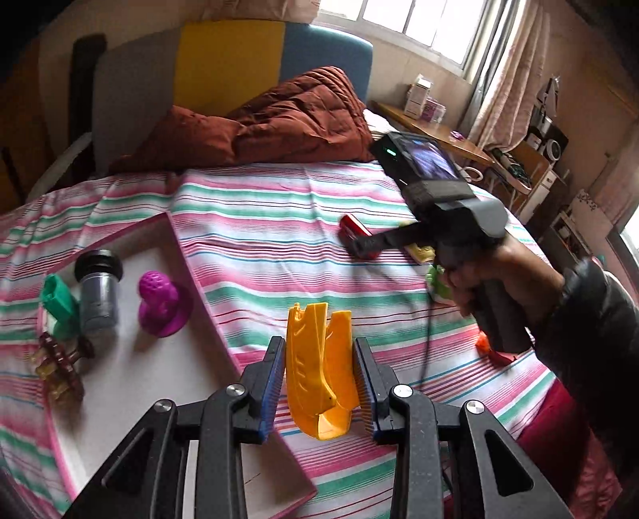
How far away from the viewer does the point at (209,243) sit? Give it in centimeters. 25.1 cm.
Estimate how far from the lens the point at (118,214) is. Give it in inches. 10.2 in.
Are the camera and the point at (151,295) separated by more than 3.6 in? Yes.
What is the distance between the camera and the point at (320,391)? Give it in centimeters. 9.6 cm.
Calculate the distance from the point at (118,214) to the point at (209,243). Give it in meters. 0.176 m.
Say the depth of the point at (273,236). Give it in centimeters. 28.9 cm.
